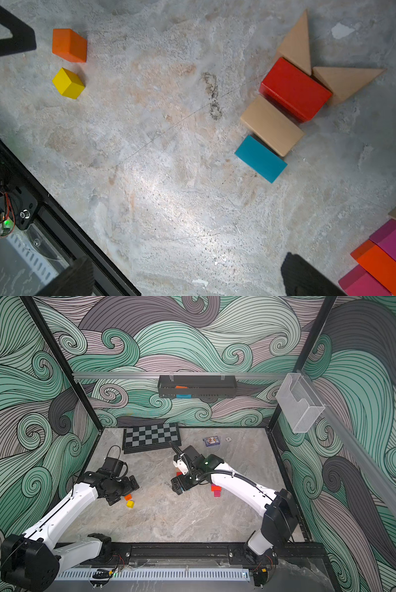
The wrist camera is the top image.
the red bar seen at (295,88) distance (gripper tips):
0.19 meters
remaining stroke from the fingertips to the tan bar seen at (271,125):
0.14 meters
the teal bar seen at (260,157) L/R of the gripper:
right
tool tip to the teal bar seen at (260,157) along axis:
0.13 meters
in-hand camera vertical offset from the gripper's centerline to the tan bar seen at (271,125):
up: 0.04 meters
